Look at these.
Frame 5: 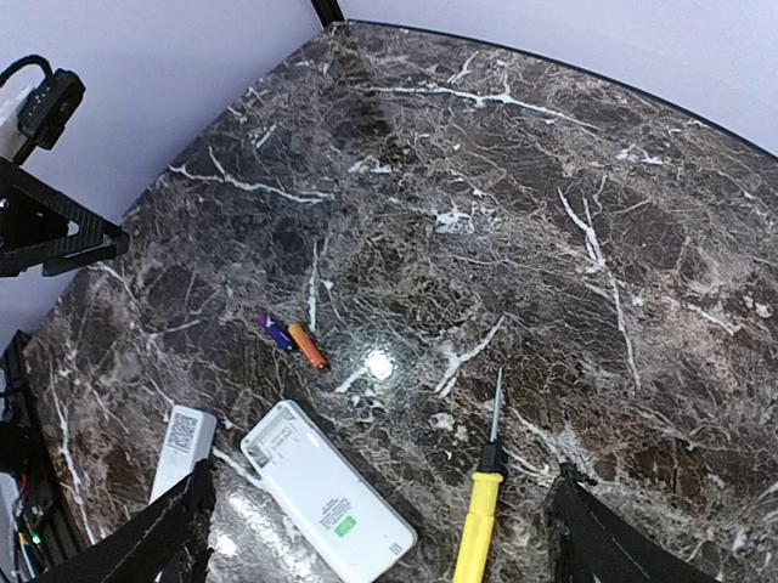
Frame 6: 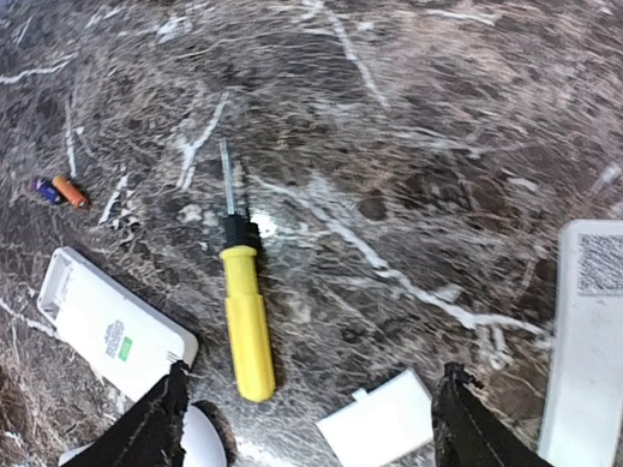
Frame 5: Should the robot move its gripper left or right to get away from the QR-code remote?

right

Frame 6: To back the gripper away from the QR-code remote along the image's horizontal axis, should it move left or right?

left

